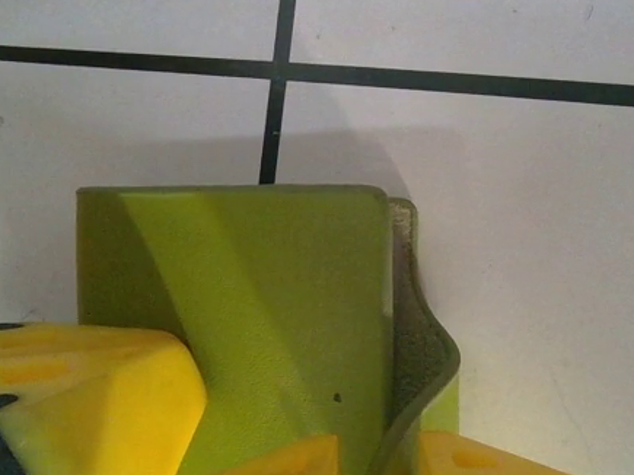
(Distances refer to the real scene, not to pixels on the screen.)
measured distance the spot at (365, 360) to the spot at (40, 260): 9.7 centimeters.
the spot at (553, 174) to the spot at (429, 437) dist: 5.7 centimeters.
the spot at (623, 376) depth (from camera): 10.4 centimeters.
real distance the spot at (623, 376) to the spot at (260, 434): 7.0 centimeters.
